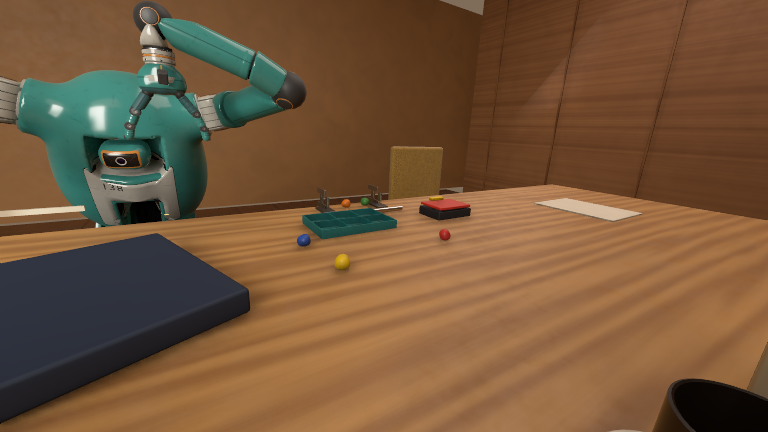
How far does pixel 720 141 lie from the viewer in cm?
247.0

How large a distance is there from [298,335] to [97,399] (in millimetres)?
178

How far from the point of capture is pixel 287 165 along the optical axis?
4167mm

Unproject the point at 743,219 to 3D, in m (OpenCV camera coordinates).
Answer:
(1.227, 0.012, 1.048)

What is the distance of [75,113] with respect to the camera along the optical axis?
0.78 metres

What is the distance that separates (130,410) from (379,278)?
0.33 meters

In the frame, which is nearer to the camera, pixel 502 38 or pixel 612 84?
pixel 612 84

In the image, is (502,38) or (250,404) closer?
(250,404)

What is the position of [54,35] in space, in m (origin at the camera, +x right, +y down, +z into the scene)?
(-2.976, -1.631, 2.775)

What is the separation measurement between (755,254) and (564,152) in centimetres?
313.7

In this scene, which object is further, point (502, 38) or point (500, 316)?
point (502, 38)

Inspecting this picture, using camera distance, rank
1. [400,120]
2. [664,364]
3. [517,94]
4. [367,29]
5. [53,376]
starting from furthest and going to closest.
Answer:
[400,120] → [367,29] → [517,94] → [664,364] → [53,376]

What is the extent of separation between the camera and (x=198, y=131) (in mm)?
947

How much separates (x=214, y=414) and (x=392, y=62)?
5023 millimetres

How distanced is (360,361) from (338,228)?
0.40 m

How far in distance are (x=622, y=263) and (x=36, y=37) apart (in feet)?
14.64

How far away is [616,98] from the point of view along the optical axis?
302.5 cm

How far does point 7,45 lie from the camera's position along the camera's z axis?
8.684ft

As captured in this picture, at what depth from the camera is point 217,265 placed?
0.53 meters

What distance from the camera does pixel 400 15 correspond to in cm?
450.4

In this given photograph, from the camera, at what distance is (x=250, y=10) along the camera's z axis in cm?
351.4

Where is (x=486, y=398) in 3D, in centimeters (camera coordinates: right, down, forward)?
(9.6, 17.1, 28.8)

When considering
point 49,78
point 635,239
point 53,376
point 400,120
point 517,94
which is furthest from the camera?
point 400,120
